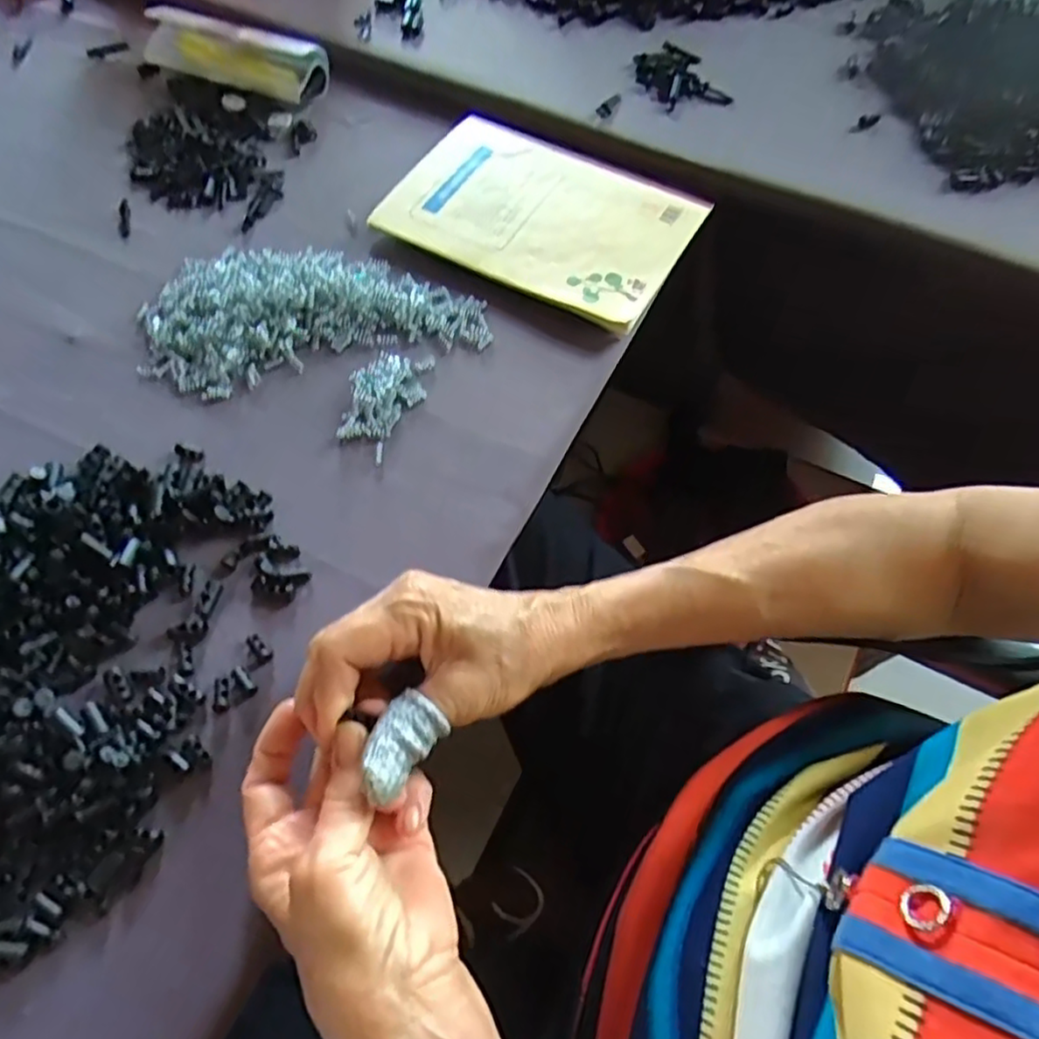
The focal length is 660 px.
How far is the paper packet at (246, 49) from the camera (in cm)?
54.9
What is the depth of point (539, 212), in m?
0.47
